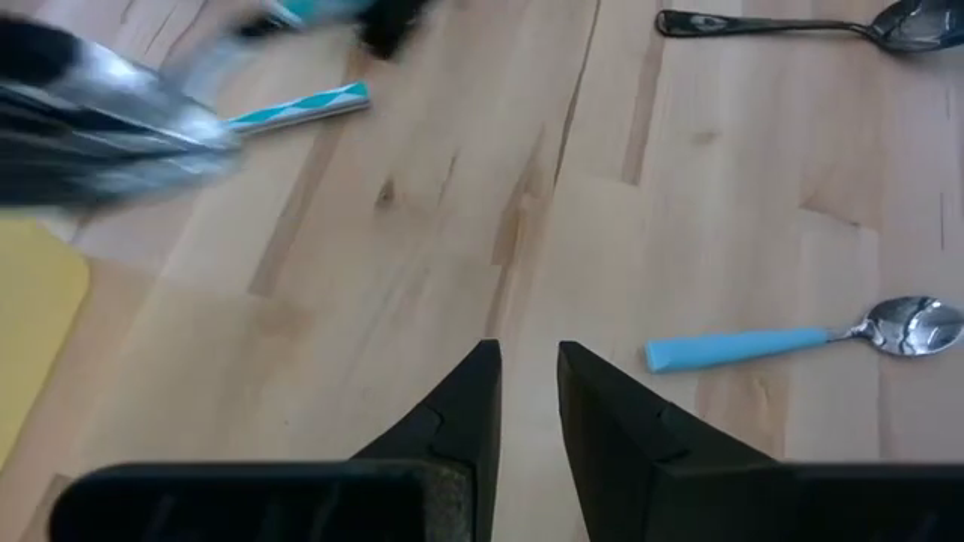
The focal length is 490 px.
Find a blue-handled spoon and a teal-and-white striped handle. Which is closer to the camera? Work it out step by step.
Blue-handled spoon: at (912, 325), depth ≈ 23.3 cm
Teal-and-white striped handle: at (339, 100), depth ≈ 25.8 cm
Compare the depths: 23.3 < 25.8
Closer to the camera: blue-handled spoon
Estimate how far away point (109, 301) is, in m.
0.228
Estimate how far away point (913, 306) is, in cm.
23.6
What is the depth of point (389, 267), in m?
0.240
